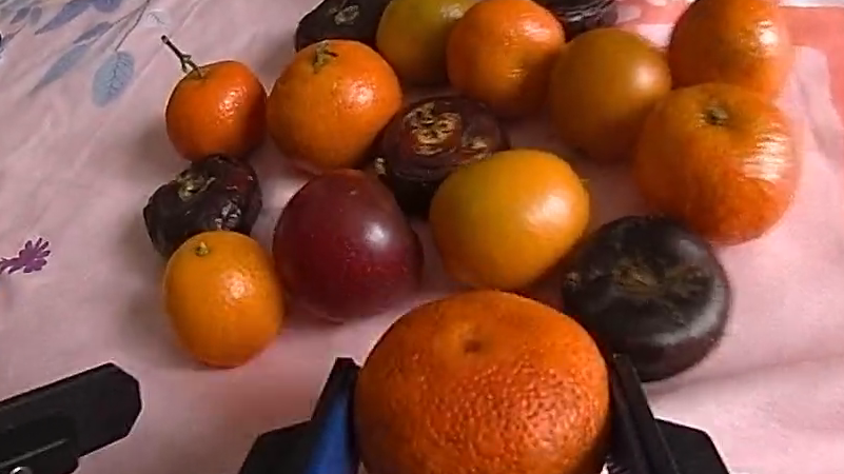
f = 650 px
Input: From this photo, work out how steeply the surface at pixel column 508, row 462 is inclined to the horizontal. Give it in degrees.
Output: 36
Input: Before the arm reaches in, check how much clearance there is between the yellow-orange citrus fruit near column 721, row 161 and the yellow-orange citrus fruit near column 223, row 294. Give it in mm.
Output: 95
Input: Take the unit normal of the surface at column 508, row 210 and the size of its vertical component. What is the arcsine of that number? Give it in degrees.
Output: 66
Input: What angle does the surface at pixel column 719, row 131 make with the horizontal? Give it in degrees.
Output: 10
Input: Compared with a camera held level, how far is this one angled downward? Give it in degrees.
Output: 50
